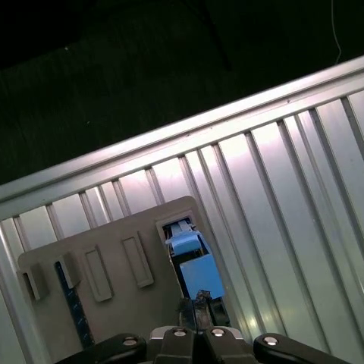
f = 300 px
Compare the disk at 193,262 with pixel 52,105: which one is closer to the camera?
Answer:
The disk at 193,262
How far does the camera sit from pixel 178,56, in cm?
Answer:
113.0cm
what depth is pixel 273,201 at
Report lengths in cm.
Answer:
34.1cm
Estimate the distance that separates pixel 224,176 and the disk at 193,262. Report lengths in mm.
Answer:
174mm
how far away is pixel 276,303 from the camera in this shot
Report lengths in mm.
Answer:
335mm
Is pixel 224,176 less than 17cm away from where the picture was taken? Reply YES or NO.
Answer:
NO
